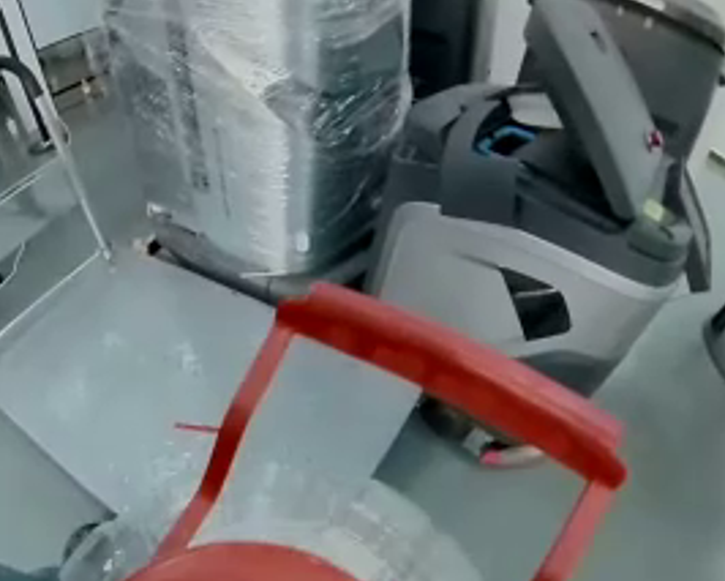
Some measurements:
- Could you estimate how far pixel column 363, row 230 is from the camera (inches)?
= 47.4
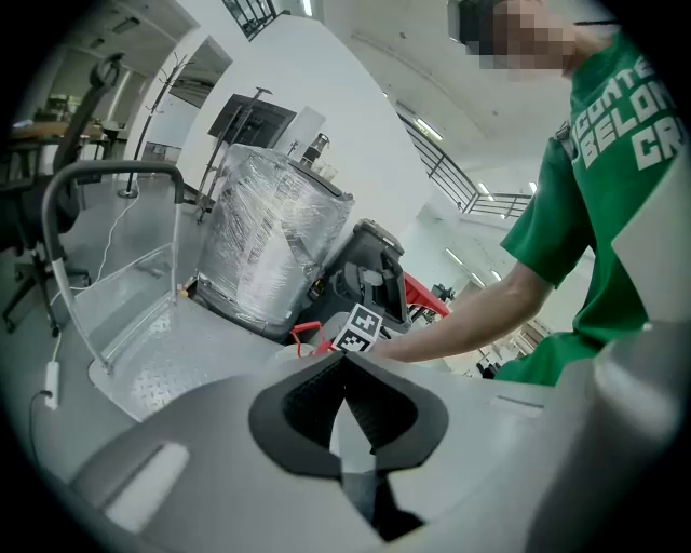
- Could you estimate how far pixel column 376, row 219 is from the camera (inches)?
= 87.3
